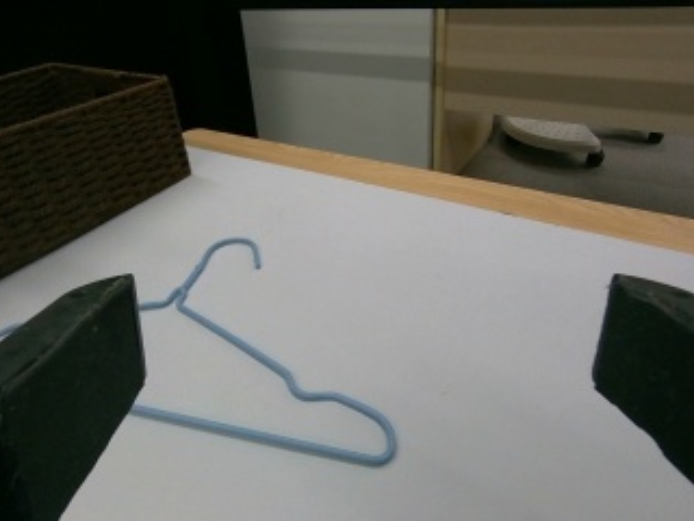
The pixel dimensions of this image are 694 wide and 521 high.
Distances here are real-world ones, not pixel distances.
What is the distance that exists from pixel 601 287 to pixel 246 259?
290 mm

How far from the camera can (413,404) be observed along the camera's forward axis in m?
0.29

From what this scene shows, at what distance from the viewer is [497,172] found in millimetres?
1778

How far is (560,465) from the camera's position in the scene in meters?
0.25

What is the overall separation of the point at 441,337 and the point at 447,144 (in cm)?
139.3

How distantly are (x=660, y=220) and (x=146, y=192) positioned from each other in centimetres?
52.8

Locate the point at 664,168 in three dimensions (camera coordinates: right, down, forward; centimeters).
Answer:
(110.9, -32.3, 169.2)

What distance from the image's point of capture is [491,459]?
0.26m

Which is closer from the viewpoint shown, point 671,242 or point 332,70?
point 671,242

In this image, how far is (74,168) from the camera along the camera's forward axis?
0.46 m

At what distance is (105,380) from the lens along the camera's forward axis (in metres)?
0.07

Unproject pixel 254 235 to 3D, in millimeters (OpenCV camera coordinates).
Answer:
(-90, -24, 456)

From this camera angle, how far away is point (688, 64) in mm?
1129

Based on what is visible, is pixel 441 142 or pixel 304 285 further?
pixel 441 142

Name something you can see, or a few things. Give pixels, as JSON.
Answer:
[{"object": "hanger", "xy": [224, 359]}]

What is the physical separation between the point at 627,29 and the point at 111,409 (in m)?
1.42

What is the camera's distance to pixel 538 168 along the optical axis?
1768 mm

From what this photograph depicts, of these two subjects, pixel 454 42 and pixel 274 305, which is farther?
pixel 454 42
